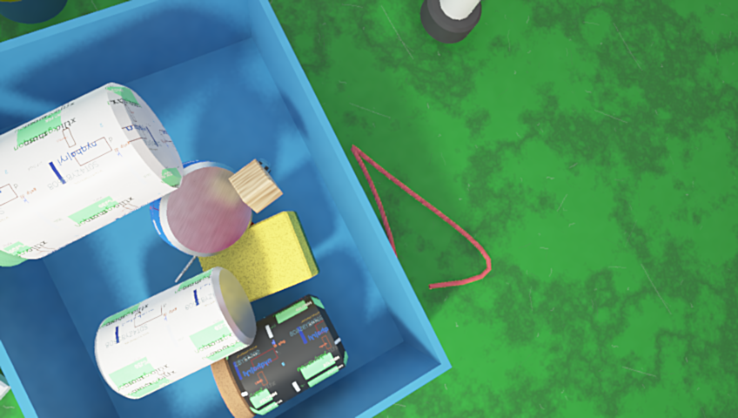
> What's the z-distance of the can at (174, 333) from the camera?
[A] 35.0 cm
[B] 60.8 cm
A
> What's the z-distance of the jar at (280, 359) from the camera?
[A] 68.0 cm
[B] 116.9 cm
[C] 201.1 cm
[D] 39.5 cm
D
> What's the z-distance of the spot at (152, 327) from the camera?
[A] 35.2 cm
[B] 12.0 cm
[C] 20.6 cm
A
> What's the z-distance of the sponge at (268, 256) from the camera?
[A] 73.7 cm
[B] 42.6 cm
B
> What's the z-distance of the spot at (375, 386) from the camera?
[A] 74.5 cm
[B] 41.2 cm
B
